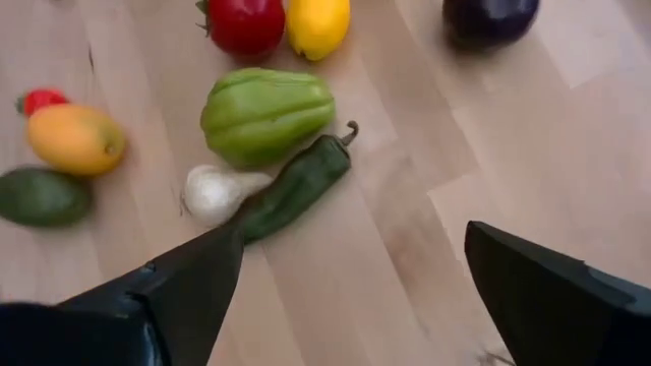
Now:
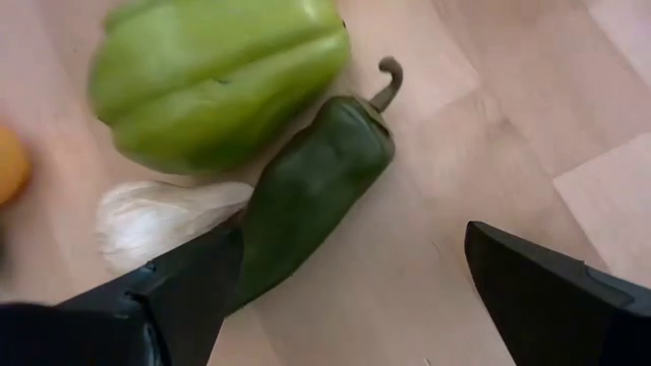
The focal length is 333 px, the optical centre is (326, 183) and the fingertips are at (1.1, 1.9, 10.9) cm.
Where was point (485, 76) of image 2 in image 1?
[401, 134]
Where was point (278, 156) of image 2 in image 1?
[292, 161]
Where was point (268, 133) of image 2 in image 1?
[286, 148]
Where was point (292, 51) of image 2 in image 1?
[307, 110]
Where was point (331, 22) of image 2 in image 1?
[327, 99]
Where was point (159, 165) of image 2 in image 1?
[229, 157]
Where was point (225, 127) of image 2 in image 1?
[269, 142]
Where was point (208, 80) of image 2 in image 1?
[266, 119]
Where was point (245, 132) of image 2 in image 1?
[277, 146]
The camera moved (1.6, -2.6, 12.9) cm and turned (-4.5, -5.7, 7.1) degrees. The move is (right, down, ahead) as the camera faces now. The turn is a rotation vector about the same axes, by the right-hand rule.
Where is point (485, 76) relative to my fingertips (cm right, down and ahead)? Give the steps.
Match in image 1: (401, 134)
Lens distortion: small
Corrected for the turn = (401, 134) rotated by (4.5, 5.7, -7.1) degrees = (430, 94)
Shift in x = 430 - 485 = -55 px
Pixels from centre = 430 - 326 = 104 px
Depth = (focal length * move right - pixels from centre * move ahead) / shift = (333 * 1.6 - 104 * 12.9) / (-55) = (532.8 - 1341.6) / (-55) = -808.8 / (-55) = 14.7 cm
Right of the camera = (x - centre x) * depth / focal length = (485 - 326) * 14.7 / 333 = 7.0 cm
Down from the camera = (y - centre y) * depth / focal length = (76 - 183) * 14.7 / 333 = -4.7 cm
From the fingertips = (right, down, depth) - fingertips = (7.0, -4.7, 14.7) - (1.1, 1.9, 10.9) = (5.9, -6.6, 3.8) cm
Is that point where the fingertips would close? no
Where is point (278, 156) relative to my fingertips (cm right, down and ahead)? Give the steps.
Match in image 1: (292, 161)
Lens distortion: small
Corrected for the turn = (292, 161) rotated by (4.5, 5.7, -7.1) degrees = (321, 137)
Shift in x = 321 - 278 = 43 px
Pixels from centre = 321 - 326 = -5 px
Depth = (focal length * move right - pixels from centre * move ahead) / shift = (333 * 1.6 - (-5) * 12.9) / 43 = (532.8 - (-64.5)) / 43 = 597.3 / 43 = 13.9 cm
Right of the camera = (x - centre x) * depth / focal length = (278 - 326) * 13.9 / 333 = -2.0 cm
Down from the camera = (y - centre y) * depth / focal length = (156 - 183) * 13.9 / 333 = -1.1 cm
From the fingertips = (right, down, depth) - fingertips = (-2.0, -1.1, 13.9) - (1.1, 1.9, 10.9) = (-3.1, -3.0, 3.0) cm
Is that point where the fingertips would close? no
